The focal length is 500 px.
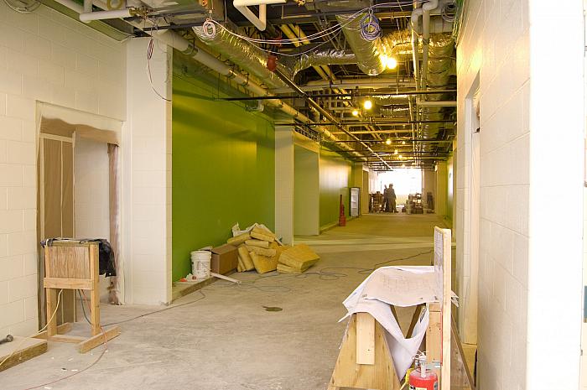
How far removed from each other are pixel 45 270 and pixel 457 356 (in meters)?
3.59

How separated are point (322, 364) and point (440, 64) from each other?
410 centimetres

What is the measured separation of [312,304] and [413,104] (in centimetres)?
542

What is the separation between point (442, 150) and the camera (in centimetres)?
1948

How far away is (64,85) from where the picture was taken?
198 inches

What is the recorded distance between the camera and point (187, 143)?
289 inches

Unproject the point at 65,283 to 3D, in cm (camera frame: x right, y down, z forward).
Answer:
(-204, 80, 447)

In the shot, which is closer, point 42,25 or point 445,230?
point 445,230

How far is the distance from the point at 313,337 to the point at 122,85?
12.1 feet

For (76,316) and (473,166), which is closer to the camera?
(473,166)

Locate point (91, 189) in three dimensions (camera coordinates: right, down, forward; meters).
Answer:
(-2.44, -0.06, 6.04)

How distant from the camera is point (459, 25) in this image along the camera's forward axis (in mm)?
4746

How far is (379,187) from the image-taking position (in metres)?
42.3

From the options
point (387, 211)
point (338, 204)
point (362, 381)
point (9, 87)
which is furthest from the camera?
point (387, 211)

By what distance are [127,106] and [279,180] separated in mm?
6343

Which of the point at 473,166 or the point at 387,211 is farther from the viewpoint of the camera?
the point at 387,211

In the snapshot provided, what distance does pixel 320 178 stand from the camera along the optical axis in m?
16.3

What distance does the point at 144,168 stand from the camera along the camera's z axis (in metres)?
6.03

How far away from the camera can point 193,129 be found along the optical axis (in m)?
7.52

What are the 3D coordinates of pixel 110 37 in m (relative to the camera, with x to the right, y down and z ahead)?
(-2.12, -1.82, 5.77)

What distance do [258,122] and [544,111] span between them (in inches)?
371

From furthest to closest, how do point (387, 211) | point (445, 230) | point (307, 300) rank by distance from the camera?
point (387, 211) > point (307, 300) > point (445, 230)

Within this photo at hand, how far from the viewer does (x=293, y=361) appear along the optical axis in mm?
4051
